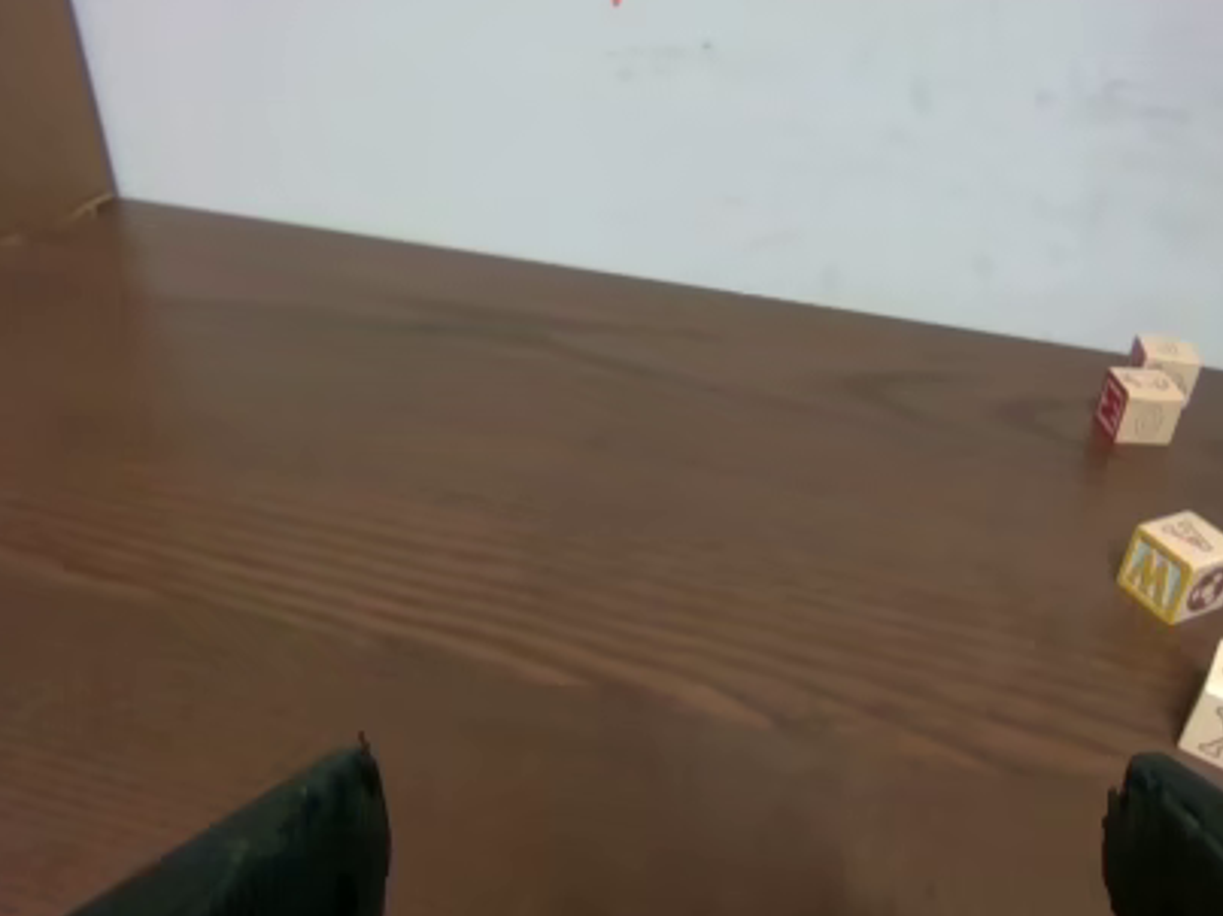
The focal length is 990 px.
> In the image, to move the yellow-faced block at (1178,565) to the red-sided block at (1136,404), is the direction down or up?
up
> Which way should someone move the yellow-faced block at (1178,565) so it appears centred left-to-right in the photo, with the camera unchanged?
left
> Looking at the gripper camera image, is the red-sided block at (1136,404) wider than 20 millimetres? (Y/N)
Y.
> Which lateral direction should the red-sided block at (1136,404) be displaced in so that it is horizontally centred in the frame, the camera remaining stationary?
left
